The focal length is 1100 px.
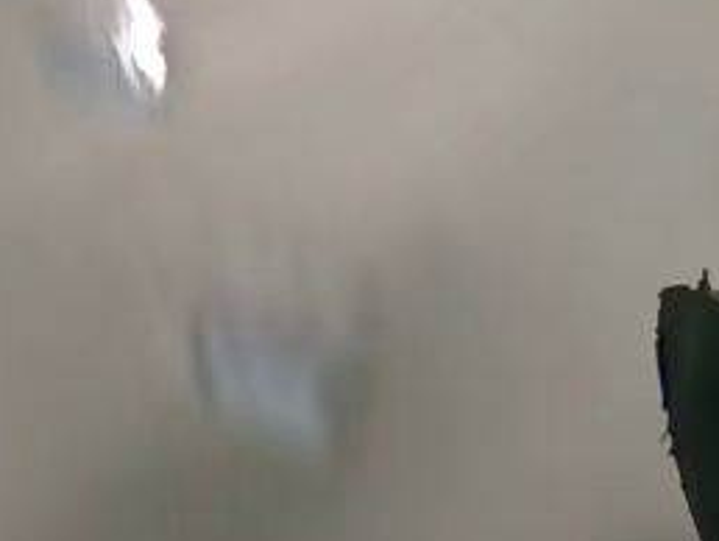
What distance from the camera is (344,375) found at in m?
0.228

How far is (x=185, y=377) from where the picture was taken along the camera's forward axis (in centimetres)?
22.1

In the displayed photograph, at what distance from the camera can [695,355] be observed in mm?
101

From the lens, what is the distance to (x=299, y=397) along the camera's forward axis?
0.222m
